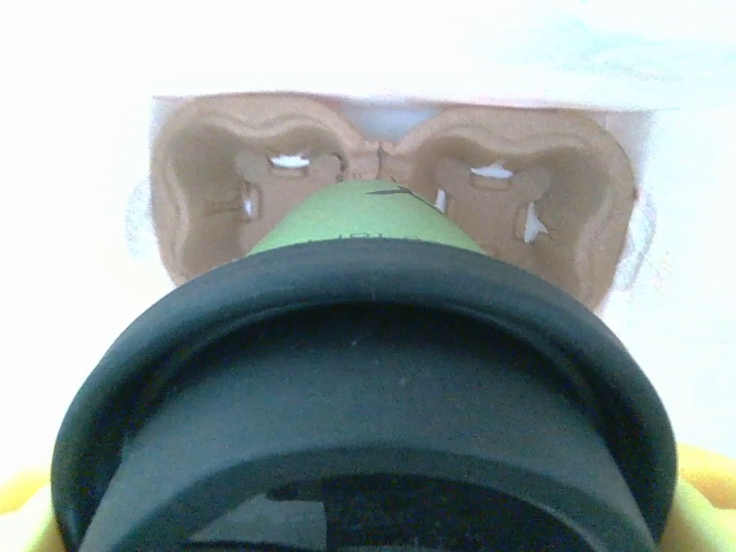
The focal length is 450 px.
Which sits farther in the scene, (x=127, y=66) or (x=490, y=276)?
(x=127, y=66)

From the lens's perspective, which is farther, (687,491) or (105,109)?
(105,109)

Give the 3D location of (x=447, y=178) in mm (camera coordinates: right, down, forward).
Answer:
(39, -48, 231)

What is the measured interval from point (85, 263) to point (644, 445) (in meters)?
0.300

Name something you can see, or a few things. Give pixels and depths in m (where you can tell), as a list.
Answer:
- lid [368, 345]: 0.057 m
- cup [357, 219]
- carrier [207, 150]: 0.241 m

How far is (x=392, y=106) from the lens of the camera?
230mm

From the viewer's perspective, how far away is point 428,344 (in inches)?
2.30

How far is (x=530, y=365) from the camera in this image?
6.4cm

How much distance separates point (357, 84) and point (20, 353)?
287 millimetres

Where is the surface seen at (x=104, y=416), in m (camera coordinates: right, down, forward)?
(-0.038, 0.020, 0.063)

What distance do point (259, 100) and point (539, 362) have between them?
211 mm

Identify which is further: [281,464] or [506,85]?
[506,85]

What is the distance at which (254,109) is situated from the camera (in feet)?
0.765

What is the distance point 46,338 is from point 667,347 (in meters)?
0.387

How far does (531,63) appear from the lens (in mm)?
213

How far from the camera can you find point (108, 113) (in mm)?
241

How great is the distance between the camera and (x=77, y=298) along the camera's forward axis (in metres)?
0.281

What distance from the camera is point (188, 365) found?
63 mm
